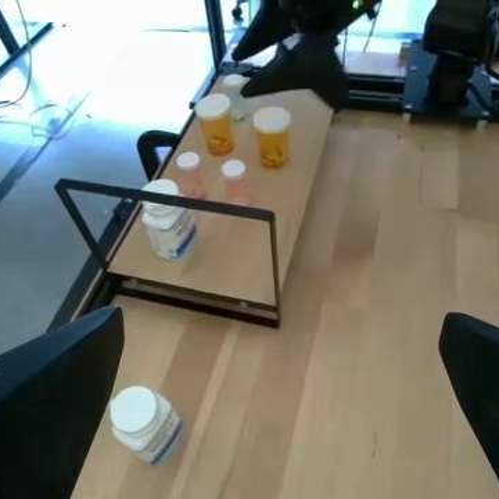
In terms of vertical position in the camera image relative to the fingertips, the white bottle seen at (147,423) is further down.
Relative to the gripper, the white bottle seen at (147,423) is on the left.
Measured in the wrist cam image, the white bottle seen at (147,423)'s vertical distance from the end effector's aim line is 19.6 centimetres down.
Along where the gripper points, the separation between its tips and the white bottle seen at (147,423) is 19.5 centimetres.
